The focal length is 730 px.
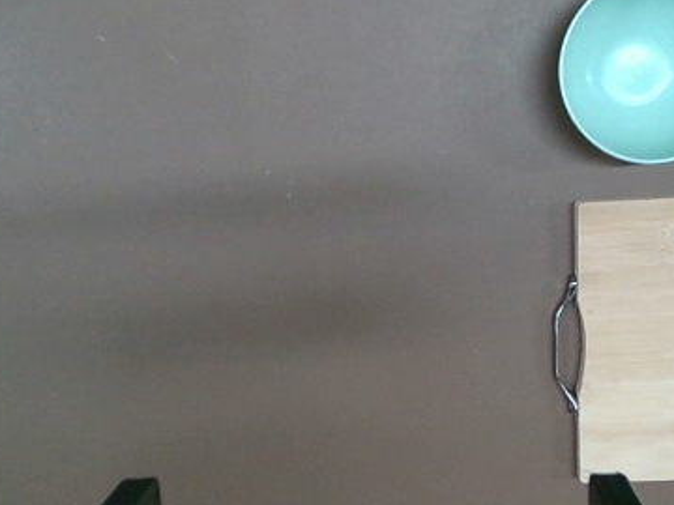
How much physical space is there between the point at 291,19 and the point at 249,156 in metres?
0.110

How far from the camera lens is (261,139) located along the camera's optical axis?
57.6 cm

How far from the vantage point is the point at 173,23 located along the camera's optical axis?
0.566 metres

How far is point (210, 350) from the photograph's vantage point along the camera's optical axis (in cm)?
61.8

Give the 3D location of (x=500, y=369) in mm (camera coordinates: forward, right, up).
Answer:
(588, 135, -96)

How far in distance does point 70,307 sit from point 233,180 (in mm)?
175

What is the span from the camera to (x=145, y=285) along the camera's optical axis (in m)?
0.614

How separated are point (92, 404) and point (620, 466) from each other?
0.444m

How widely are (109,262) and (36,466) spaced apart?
19.6 centimetres

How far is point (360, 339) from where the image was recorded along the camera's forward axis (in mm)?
599

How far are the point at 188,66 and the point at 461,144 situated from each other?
22.0cm

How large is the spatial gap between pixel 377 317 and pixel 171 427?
0.201m

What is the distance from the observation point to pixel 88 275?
2.029 ft

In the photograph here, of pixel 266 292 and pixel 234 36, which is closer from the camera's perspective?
pixel 234 36

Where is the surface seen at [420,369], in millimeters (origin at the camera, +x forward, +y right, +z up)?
(597, 69, -96)

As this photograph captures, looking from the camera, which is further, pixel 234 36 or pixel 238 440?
pixel 238 440

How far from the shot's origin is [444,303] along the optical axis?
1.913 feet

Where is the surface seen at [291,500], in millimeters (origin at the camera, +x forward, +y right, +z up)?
(637, -38, -212)

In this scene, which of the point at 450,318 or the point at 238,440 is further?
the point at 238,440

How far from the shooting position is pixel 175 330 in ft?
2.029

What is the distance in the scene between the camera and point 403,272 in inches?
22.93
